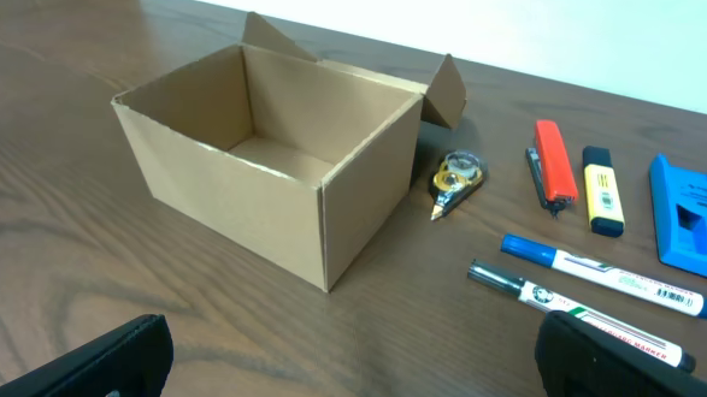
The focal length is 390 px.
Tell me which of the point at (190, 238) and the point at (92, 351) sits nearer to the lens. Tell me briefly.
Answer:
the point at (92, 351)
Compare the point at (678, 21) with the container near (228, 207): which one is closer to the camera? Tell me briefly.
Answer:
The closer one is the container near (228, 207).
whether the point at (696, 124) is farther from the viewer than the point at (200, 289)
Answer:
Yes.
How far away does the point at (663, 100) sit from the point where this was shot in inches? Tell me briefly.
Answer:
20.0 in or so.
